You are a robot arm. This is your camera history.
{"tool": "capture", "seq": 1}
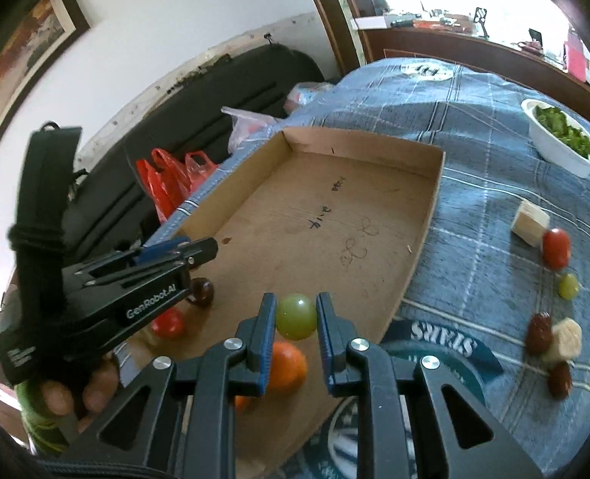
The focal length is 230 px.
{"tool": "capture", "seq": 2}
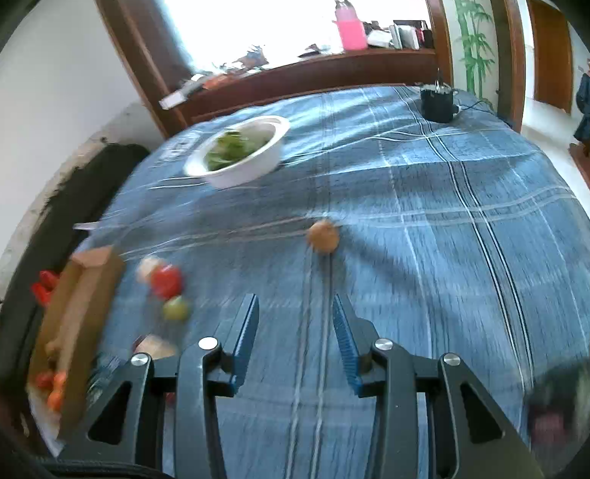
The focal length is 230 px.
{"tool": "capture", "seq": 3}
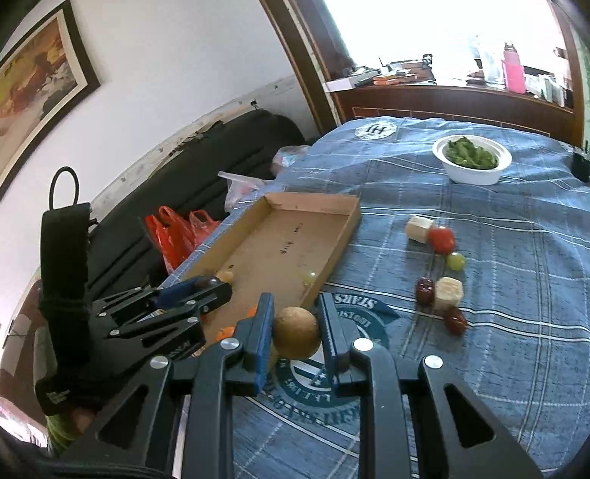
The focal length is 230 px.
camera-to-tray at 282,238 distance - 38 centimeters
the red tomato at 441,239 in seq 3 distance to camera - 24 centimeters
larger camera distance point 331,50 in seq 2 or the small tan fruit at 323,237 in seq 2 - Point 331,50 in seq 2
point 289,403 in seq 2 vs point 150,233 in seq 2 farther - Point 150,233 in seq 2
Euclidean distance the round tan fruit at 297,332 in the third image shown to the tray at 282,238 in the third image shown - 28 centimeters
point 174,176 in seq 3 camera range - 107 centimeters
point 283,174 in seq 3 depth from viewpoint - 56 centimeters
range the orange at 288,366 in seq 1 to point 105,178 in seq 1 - 117 centimeters
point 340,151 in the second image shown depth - 27 centimeters
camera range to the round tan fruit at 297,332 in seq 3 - 10 centimeters
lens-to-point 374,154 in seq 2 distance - 26 centimeters
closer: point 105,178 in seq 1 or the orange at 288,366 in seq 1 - The orange at 288,366 in seq 1
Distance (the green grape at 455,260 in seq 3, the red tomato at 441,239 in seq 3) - 3 centimeters
